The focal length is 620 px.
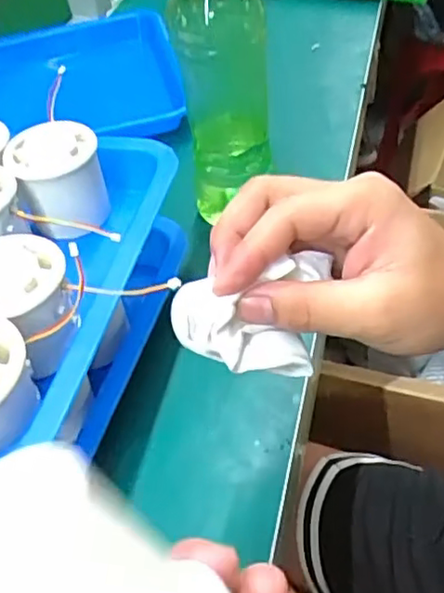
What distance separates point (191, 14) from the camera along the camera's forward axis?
39.8cm

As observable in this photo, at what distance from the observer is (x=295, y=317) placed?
255 mm

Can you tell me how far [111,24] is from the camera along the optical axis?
28.00 inches

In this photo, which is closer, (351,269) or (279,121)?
(351,269)

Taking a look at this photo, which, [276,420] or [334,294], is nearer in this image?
[334,294]

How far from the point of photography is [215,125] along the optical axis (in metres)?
0.474

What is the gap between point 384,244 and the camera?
254mm

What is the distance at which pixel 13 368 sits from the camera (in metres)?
0.278

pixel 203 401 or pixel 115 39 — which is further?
pixel 115 39

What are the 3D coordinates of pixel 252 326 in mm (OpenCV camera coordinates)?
(13, 13, 267)

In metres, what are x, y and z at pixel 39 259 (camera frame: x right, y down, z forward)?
(-0.093, -0.019, 0.321)

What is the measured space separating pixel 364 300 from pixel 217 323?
0.061 metres

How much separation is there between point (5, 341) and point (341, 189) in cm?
16.3

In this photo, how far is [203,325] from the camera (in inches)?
10.32

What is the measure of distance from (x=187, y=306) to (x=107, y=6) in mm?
662

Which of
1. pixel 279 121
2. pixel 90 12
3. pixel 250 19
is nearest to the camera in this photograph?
pixel 250 19

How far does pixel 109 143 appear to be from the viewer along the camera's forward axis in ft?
1.398

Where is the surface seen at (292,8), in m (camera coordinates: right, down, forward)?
(0.090, -0.369, 0.786)

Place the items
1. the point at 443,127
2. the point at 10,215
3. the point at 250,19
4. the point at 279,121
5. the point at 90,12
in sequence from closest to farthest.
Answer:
the point at 10,215
the point at 250,19
the point at 279,121
the point at 90,12
the point at 443,127

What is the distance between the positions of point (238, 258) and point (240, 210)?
0.029 metres

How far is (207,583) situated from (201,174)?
376mm

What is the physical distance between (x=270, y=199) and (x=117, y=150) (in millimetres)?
187

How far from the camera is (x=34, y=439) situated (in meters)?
0.283
